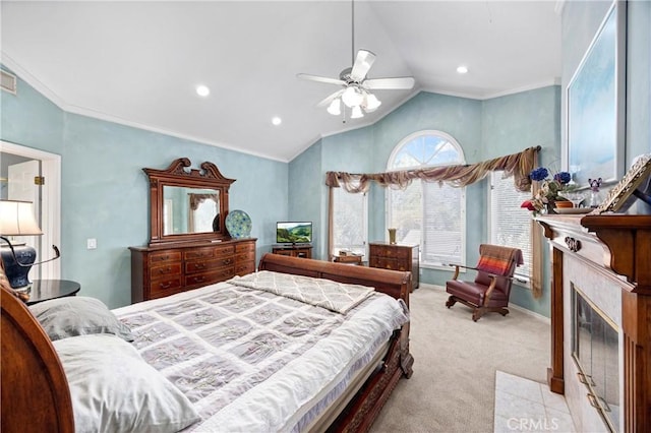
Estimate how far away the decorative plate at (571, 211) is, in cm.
148.7
